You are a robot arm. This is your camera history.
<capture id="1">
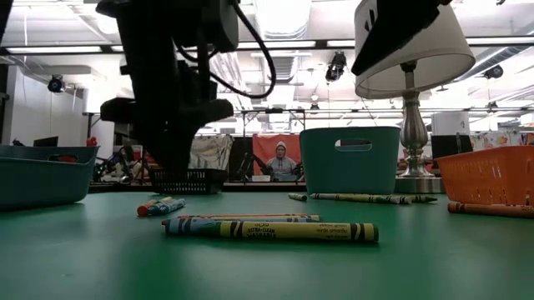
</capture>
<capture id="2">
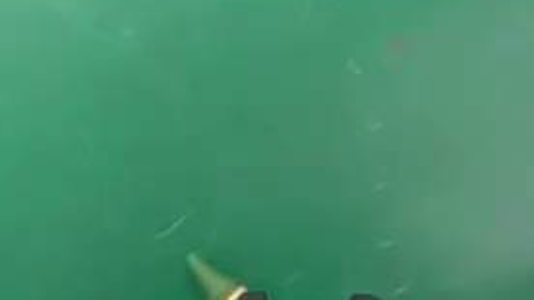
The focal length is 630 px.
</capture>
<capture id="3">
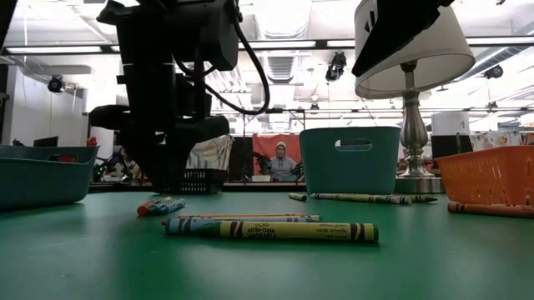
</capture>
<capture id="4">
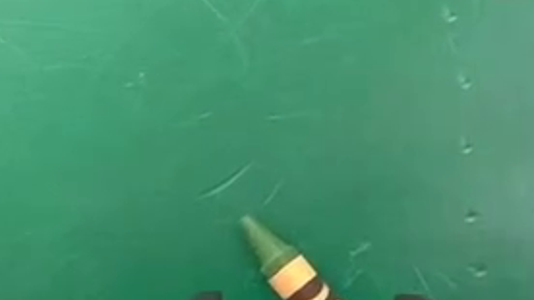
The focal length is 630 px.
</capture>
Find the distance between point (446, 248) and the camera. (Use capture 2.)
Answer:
around 13.9 centimetres
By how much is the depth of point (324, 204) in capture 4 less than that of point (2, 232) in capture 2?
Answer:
2.1 centimetres
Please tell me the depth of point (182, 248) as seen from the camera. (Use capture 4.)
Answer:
around 12.9 centimetres
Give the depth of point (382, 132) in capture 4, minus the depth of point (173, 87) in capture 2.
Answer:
-2.2 centimetres
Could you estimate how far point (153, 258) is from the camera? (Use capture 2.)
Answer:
around 14.4 centimetres
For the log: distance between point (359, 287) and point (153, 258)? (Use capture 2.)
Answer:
around 4.8 centimetres
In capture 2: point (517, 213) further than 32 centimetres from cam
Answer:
no
